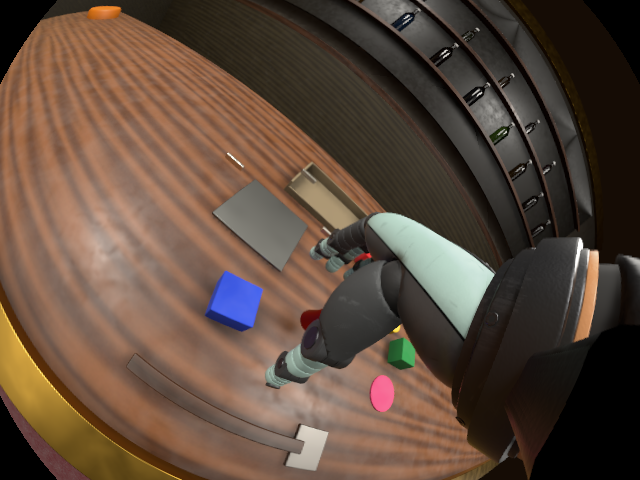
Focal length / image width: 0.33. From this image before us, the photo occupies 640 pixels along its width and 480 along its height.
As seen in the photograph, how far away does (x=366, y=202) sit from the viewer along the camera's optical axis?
744 mm

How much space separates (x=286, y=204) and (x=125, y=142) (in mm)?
363

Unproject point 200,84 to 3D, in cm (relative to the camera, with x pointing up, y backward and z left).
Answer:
(48.8, -47.3, 37.5)

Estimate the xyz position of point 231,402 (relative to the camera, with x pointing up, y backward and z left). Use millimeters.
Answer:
(-198, -193, 108)

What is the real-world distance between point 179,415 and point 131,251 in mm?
209

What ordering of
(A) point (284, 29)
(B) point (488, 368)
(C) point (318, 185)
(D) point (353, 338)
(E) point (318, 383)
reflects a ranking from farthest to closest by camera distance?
(A) point (284, 29), (C) point (318, 185), (E) point (318, 383), (D) point (353, 338), (B) point (488, 368)

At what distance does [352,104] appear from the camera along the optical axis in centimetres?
154.4

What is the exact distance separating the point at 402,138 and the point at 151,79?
5.806ft

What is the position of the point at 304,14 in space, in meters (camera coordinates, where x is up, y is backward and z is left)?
(1.935, -1.101, 0.133)

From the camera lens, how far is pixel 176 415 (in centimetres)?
14.2

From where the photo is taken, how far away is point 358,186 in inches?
30.52

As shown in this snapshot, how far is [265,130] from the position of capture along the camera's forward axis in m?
0.561

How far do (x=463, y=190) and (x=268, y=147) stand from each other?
188.7 centimetres

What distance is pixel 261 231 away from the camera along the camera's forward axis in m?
0.360

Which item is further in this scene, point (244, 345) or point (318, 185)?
point (318, 185)

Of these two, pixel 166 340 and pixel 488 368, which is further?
pixel 166 340

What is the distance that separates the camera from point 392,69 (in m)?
1.167

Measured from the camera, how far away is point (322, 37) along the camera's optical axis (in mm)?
1227

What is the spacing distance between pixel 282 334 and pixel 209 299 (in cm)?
11.8

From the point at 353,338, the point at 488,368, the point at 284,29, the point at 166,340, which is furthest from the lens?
the point at 284,29

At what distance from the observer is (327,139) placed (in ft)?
5.894

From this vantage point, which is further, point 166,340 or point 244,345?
point 244,345

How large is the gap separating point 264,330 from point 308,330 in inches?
8.31
